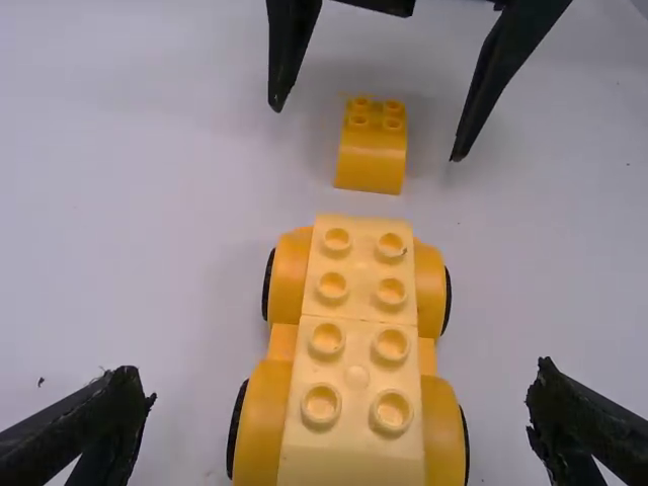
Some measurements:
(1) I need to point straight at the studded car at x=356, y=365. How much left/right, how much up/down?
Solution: right by 6 mm; up by 1 mm
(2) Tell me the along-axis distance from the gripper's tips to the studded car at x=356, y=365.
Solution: 7 mm
